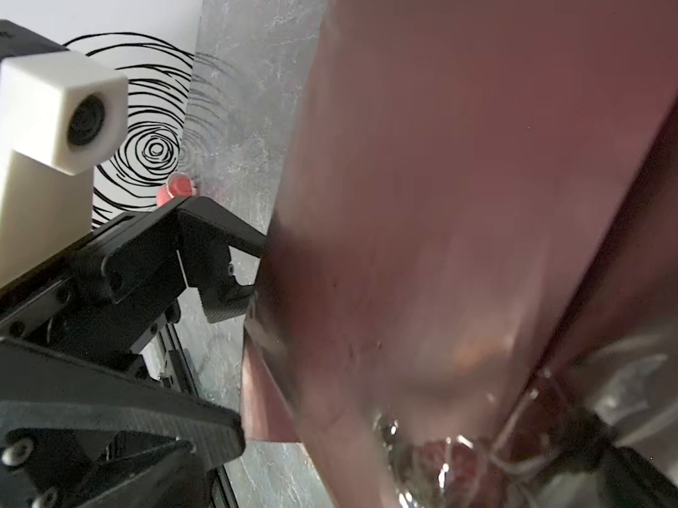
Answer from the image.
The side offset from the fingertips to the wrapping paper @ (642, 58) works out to 3.5 cm right.
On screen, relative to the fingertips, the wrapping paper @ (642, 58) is higher.
